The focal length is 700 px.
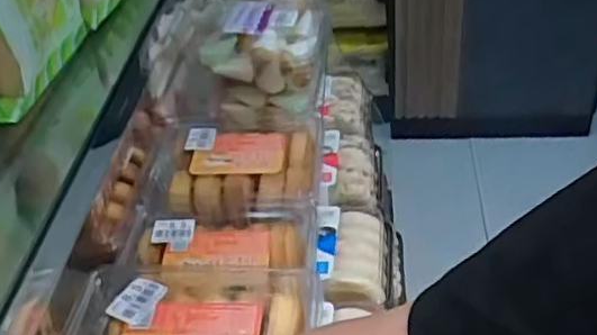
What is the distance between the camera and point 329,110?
1.040m

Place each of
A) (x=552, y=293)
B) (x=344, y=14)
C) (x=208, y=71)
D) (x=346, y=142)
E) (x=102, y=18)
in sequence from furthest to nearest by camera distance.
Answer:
1. (x=344, y=14)
2. (x=346, y=142)
3. (x=208, y=71)
4. (x=102, y=18)
5. (x=552, y=293)

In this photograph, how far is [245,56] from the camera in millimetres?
760

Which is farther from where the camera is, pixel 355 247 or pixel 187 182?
pixel 355 247

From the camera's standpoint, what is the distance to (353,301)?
31.86 inches

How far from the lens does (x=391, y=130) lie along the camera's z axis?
2149mm

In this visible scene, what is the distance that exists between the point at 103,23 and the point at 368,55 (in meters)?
1.640

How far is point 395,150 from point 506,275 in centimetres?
184.5

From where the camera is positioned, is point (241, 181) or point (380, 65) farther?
point (380, 65)

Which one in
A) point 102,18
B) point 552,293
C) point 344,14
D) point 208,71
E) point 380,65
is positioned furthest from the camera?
point 380,65

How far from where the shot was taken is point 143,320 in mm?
517

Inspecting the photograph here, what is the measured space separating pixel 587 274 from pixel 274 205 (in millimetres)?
451

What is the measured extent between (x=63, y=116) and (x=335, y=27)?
57.07 inches

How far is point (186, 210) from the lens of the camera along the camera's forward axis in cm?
70.5

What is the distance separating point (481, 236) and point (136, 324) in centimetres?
231.5

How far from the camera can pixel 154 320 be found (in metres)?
0.517

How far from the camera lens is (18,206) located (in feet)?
1.487

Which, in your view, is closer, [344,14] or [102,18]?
[102,18]

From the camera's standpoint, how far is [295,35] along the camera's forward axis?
2.659 feet

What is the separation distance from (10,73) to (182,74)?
1.514 ft

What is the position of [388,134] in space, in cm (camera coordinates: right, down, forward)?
(27.7, -10.2, 214.9)

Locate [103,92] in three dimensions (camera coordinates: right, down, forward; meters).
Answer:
(-0.140, -0.054, 0.515)

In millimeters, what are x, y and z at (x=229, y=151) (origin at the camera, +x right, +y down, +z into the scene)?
(-72, -17, 741)
